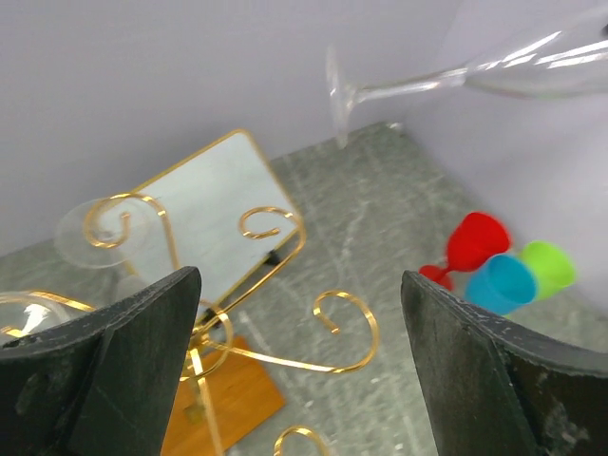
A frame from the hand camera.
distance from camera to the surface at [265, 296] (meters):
0.626
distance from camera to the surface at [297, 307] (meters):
0.627
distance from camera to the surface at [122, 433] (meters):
0.088
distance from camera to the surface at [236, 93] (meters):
0.627
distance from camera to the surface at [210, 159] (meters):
0.604
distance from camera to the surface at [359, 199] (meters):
0.800
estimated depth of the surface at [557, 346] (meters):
0.079
